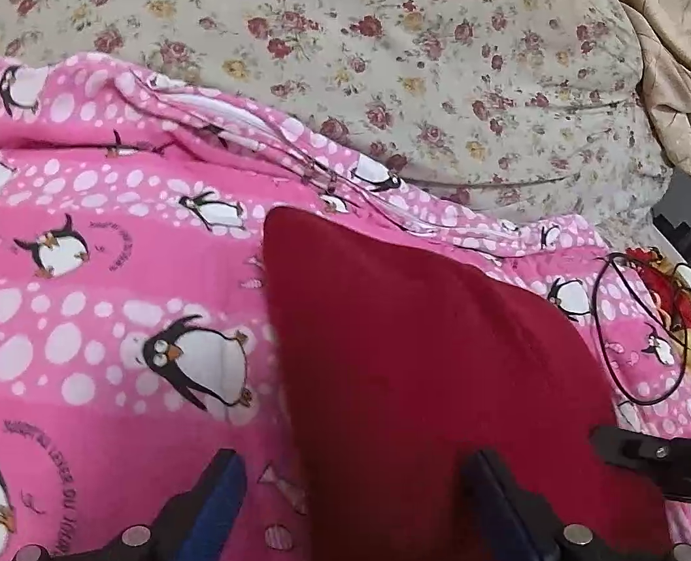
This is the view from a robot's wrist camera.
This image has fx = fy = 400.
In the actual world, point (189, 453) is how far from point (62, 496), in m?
around 0.051m
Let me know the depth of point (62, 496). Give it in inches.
around 3.6in
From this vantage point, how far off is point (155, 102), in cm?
around 27.0cm
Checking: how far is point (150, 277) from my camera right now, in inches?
around 7.5in
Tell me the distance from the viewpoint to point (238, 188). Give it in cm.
around 30.2cm
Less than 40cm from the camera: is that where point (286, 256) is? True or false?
true
